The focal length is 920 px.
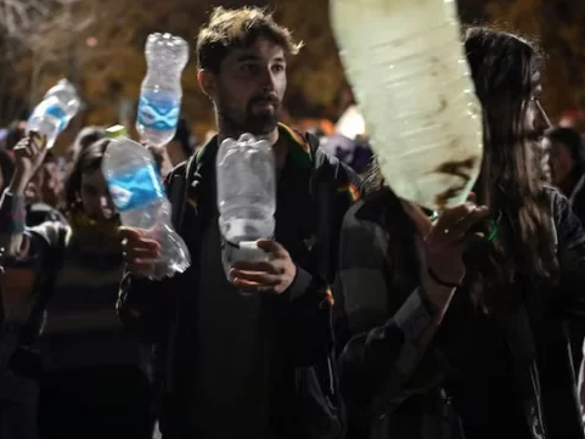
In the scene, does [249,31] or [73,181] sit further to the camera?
[73,181]

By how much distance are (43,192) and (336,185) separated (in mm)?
3603

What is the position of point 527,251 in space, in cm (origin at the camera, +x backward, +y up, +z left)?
(-258, -9, -65)

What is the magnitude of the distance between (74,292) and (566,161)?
4258mm

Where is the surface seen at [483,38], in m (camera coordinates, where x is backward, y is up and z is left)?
(-2.67, 0.52, -0.55)

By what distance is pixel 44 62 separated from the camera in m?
31.4

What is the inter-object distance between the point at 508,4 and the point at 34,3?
20.8 m

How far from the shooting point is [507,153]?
2.61 meters

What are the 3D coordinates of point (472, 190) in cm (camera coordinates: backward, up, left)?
(-258, 8, -50)

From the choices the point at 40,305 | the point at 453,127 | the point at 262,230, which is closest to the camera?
the point at 453,127

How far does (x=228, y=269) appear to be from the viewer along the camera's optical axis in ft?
9.95

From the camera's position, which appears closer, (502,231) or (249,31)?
(502,231)

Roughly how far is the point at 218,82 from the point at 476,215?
1.54 metres

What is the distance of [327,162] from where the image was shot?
338cm

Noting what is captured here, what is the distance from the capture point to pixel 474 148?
2.40 m

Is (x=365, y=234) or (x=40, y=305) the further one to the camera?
(x=40, y=305)

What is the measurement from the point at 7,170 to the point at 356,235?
3672mm

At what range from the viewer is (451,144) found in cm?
238

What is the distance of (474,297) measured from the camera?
8.26 feet

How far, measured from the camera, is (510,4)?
36.2 m

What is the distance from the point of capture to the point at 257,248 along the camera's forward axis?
2826mm

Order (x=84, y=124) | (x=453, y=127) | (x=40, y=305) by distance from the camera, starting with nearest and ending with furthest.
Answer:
(x=453, y=127), (x=40, y=305), (x=84, y=124)

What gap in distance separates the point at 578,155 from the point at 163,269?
4779mm
